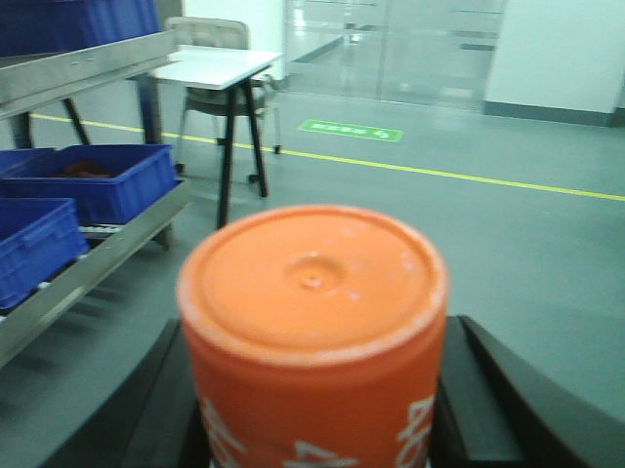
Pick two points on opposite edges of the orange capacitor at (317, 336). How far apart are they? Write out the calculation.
Physical size: about 4.0 cm
Opposite edges: (184, 336), (443, 336)
Size in pixels = 443 - 184 = 259 px
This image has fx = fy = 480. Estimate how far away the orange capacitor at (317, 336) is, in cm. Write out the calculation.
Depth = focal length * physical size / size in pixels = 480 * 4.0 / 259 = 7.4 cm
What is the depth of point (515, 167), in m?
3.140
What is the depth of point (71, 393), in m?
1.395
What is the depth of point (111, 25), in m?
1.471
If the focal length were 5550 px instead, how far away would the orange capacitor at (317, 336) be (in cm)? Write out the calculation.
Depth = focal length * physical size / size in pixels = 5550 * 4.0 / 259 = 85.7 cm
